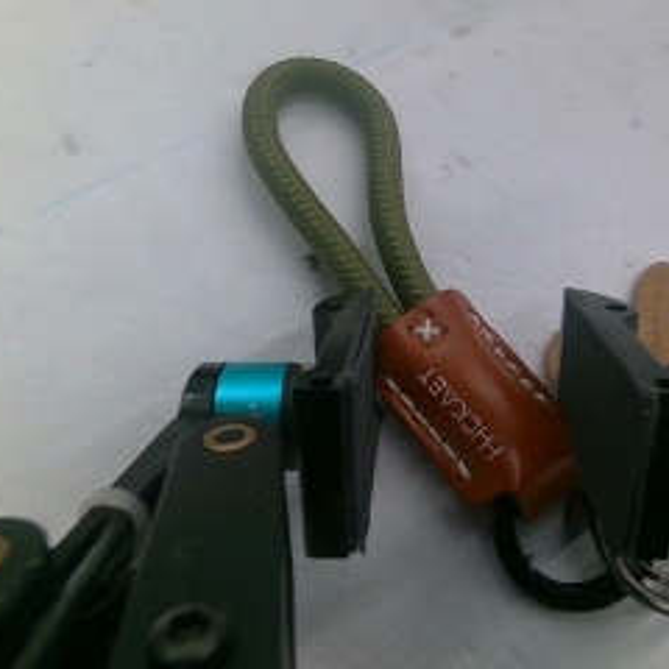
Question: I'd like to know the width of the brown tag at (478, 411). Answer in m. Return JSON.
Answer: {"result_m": 0.020}

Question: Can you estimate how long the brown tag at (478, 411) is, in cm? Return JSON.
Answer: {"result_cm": 3.6}

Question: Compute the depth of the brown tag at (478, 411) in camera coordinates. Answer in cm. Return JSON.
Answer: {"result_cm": 9.2}

